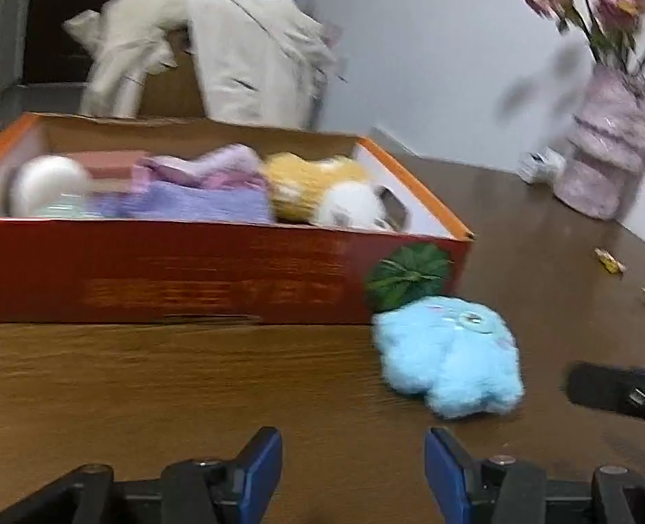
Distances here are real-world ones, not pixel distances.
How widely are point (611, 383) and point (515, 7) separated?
3.578 ft

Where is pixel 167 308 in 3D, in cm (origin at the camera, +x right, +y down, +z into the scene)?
(-9.1, 2.6, 28.9)

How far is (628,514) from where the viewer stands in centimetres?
6.8

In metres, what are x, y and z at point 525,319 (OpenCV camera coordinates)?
(0.164, 0.045, 0.391)

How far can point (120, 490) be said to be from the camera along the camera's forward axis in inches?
3.64

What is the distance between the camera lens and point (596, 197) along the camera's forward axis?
0.717m

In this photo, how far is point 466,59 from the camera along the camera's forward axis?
3.902ft

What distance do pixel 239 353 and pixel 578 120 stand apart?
668 millimetres

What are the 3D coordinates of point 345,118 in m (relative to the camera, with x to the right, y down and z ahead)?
(0.081, -0.538, 1.875)

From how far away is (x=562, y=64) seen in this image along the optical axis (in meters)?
0.887

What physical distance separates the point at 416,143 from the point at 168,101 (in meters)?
0.691

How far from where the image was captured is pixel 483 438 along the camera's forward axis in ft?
0.861

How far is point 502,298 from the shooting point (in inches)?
16.36

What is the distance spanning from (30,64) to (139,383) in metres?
4.779

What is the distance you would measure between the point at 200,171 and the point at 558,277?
1.175ft

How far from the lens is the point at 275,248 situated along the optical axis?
28.6cm

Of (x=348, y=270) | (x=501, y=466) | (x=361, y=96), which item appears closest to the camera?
(x=501, y=466)

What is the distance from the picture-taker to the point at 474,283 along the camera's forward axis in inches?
16.87

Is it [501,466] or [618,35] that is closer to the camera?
[501,466]

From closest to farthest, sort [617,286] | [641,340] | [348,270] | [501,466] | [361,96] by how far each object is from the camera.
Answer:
[501,466] < [348,270] < [641,340] < [617,286] < [361,96]

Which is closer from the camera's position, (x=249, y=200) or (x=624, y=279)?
(x=249, y=200)

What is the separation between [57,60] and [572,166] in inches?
178.48

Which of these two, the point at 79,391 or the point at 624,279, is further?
the point at 624,279
